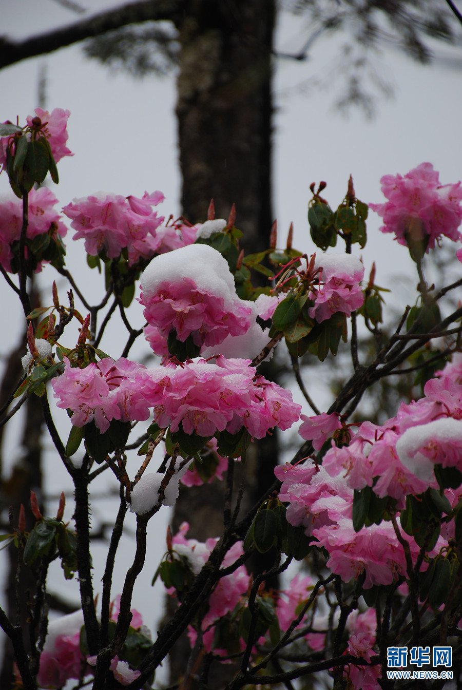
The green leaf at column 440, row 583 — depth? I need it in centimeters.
Around 115.0 centimeters.

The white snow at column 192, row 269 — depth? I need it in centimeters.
Around 115.8 centimeters.

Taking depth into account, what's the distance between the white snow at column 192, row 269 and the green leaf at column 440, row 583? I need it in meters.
Looks like 0.498 meters.

